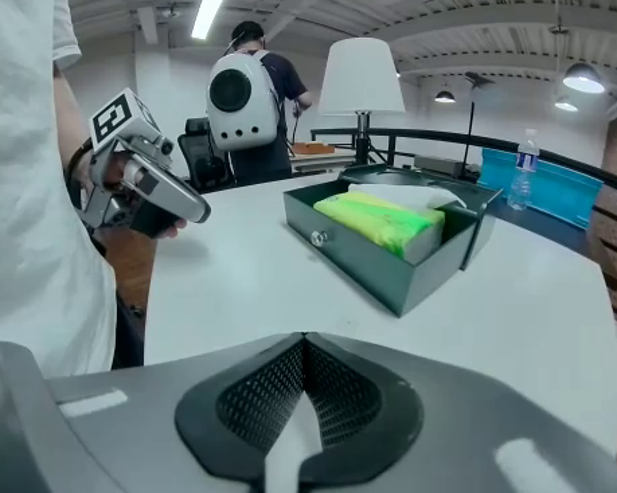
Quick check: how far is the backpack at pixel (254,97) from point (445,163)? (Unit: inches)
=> 36.7in
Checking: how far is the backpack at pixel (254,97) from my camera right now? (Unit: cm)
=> 72.5cm
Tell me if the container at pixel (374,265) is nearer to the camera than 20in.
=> yes
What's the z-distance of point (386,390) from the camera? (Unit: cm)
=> 6.4cm
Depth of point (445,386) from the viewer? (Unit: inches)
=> 2.4in
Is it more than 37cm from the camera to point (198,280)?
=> no
